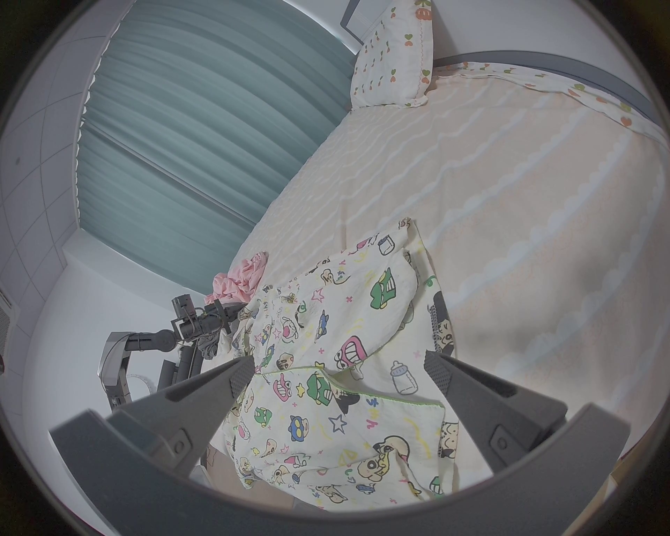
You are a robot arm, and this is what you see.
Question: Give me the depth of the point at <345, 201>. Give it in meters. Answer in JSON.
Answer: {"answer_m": 0.396}

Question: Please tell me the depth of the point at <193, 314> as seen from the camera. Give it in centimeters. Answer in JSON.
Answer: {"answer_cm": 41.1}

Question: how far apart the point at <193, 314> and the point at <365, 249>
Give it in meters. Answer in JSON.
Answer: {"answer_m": 0.487}

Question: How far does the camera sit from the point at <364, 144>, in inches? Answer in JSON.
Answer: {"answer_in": 18.6}

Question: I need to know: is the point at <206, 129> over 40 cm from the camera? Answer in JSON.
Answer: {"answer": true}

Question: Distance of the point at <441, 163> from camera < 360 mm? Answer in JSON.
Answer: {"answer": true}

